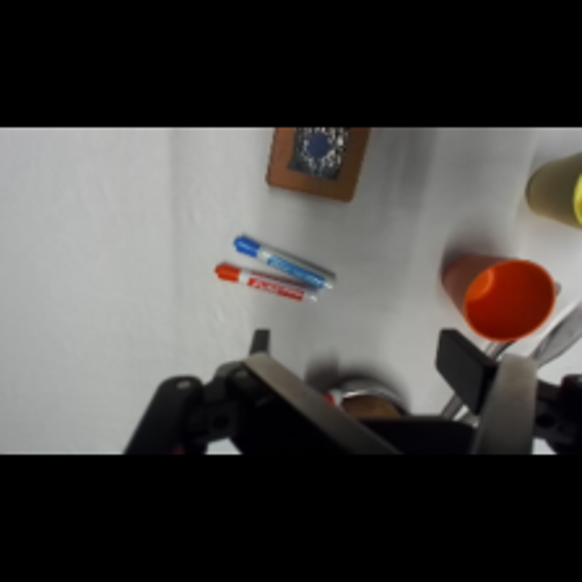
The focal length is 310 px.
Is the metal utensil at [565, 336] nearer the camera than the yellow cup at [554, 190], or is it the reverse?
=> The yellow cup
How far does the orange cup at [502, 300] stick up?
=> ~7.4 centimeters
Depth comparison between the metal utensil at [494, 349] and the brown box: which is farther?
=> The metal utensil
